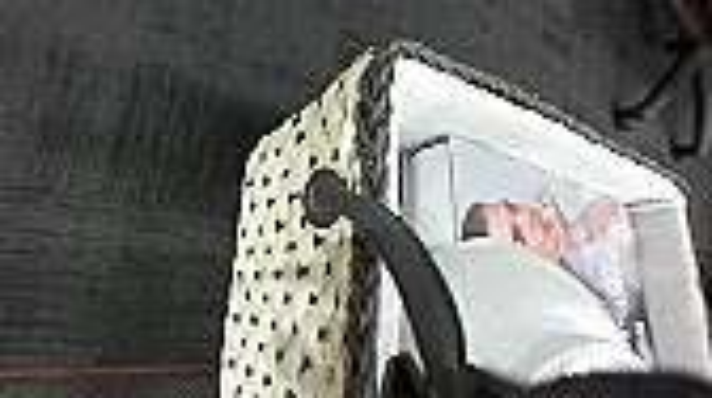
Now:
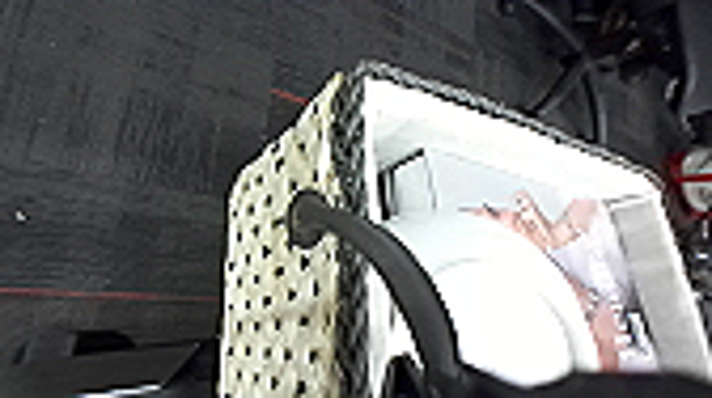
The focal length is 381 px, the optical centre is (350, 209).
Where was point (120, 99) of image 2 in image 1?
[123, 78]
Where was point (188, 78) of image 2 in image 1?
[222, 49]
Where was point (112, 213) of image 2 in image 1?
[107, 250]
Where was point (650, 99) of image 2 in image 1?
out of view
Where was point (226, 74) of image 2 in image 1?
[274, 46]
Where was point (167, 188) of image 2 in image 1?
[188, 211]
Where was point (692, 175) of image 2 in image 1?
out of view
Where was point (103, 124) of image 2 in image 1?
[97, 116]
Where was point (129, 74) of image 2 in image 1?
[137, 39]
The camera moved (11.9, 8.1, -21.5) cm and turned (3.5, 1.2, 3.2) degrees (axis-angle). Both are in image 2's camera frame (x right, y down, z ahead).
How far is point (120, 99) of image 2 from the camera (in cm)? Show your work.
Match in image 1: (123, 78)
Lens distortion: small
With the camera's turn undone = (123, 78) rotated by (-3.5, -1.2, -3.2) degrees = (110, 115)
Shift in y = 115 - 99 = 16 px
Pixels from centre = 115 - 209 = -94 px
Depth = (focal length * move down - pixels from centre * move ahead) / shift = (381 * 8.1 - (-94) * (-21.5)) / 16 = (3086.1 - 2021) / 16 = 1065.1 / 16 = 66.6 cm
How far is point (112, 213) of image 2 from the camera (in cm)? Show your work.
Match in image 1: (107, 250)
Lens distortion: small
With the camera's turn undone = (107, 250) rotated by (-3.5, -1.2, -3.2) degrees = (97, 289)
Shift in y = 289 - 213 = 76 px
Pixels from centre = 289 - 209 = 80 px
Depth = (focal length * move down - pixels from centre * move ahead) / shift = (381 * 8.1 - 80 * (-21.5)) / 76 = (3086.1 - (-1720)) / 76 = 4806.1 / 76 = 63.2 cm
